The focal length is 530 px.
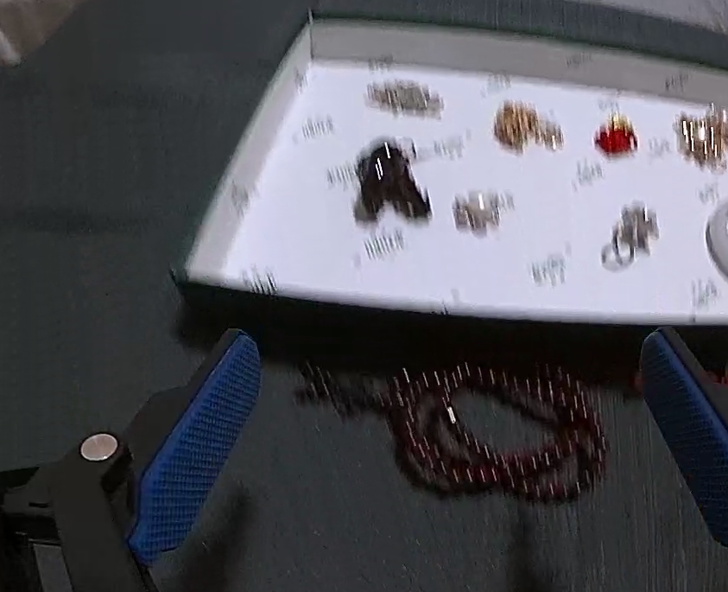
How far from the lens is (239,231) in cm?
23.9

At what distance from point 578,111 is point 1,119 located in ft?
1.29

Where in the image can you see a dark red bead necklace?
[495,424]

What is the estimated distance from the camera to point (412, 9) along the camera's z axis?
1.349 feet

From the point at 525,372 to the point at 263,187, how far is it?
151mm

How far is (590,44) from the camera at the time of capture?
0.28 metres

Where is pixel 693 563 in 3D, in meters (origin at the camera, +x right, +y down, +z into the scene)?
(0.108, 0.102, 0.145)

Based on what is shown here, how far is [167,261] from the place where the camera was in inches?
9.05

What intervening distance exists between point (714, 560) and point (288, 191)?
24.3cm

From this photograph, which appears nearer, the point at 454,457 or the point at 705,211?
the point at 454,457

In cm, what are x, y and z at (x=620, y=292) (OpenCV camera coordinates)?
(11.1, 0.1, 21.3)

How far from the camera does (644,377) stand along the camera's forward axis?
105 millimetres

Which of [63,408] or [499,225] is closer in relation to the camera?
[63,408]

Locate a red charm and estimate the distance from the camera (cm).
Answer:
[617,136], 26.2 cm

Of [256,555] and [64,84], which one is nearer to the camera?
[256,555]

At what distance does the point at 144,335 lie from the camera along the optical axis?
20.8cm

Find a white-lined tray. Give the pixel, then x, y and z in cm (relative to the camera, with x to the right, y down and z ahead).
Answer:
(244, 191), at (-5.7, -4.7, 24.2)

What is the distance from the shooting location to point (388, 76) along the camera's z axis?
1.021ft

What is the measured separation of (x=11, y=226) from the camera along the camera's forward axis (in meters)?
0.24

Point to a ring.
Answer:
(630, 236)

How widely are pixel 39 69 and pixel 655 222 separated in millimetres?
436
